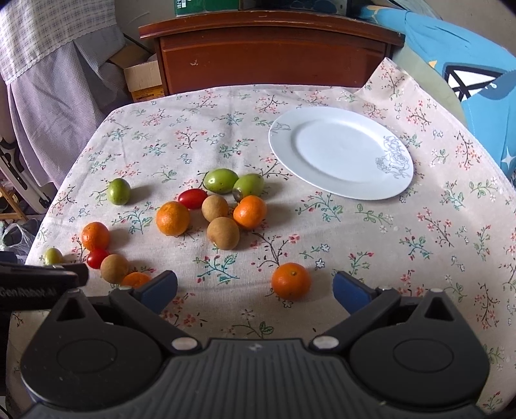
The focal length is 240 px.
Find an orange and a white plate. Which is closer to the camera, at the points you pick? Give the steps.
Orange: at (291, 281), depth ≈ 17.0 cm
White plate: at (341, 151), depth ≈ 30.0 cm
Depths: 17.0 < 30.0
Closer to the camera: orange
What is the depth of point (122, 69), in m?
0.468
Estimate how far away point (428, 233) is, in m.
0.220
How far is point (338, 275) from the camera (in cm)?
12.4
